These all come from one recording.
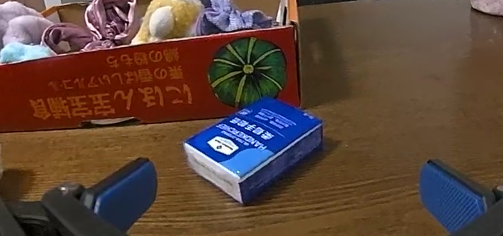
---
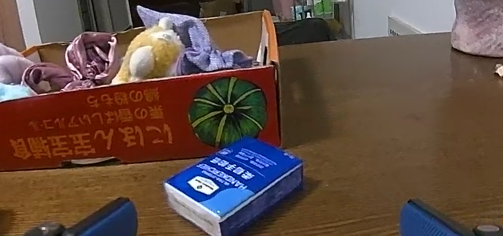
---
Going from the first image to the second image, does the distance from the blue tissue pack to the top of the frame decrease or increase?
increase

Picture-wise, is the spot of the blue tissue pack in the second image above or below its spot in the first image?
below

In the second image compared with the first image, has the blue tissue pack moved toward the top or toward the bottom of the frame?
toward the bottom

